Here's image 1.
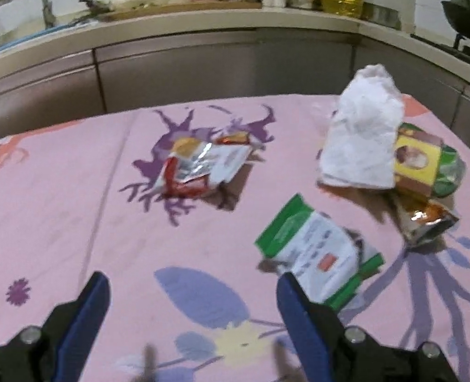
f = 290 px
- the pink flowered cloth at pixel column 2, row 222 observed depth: 0.218 meters
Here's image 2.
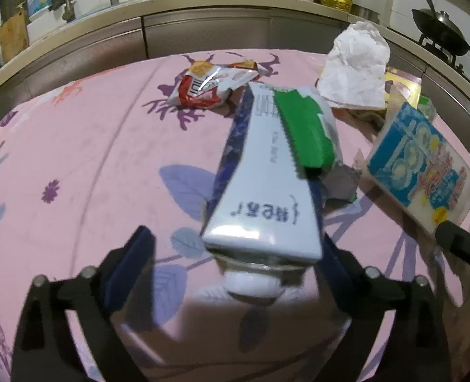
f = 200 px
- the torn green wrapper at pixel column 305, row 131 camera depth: 0.083 meters
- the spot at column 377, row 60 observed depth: 0.128 meters
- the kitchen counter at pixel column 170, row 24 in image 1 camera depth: 0.496 meters
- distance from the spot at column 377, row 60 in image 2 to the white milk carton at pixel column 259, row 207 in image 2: 0.190 meters
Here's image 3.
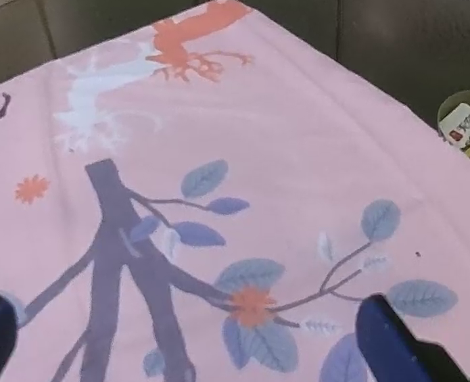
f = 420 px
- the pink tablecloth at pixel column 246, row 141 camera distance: 0.338 meters
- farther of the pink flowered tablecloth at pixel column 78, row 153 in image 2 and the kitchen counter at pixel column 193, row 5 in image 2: the kitchen counter
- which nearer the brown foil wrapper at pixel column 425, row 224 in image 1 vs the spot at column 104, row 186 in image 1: the brown foil wrapper at pixel column 425, row 224 in image 1
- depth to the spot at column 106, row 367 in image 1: 0.137 meters
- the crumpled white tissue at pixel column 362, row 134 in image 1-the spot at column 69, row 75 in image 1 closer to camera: the crumpled white tissue at pixel column 362, row 134 in image 1
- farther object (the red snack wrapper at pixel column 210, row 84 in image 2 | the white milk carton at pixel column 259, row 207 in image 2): the red snack wrapper
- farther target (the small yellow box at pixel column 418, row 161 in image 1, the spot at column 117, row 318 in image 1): the small yellow box at pixel column 418, row 161 in image 1
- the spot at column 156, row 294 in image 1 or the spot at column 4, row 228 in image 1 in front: the spot at column 156, row 294 in image 1
